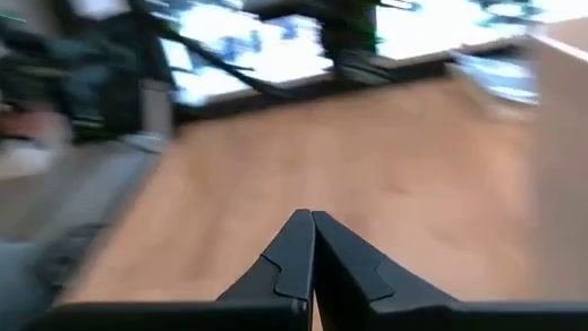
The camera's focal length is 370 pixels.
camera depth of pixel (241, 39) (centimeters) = 72
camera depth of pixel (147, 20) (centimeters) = 67
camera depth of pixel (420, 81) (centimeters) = 71
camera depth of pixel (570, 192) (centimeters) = 18
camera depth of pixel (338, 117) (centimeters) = 65
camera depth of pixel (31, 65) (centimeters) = 70
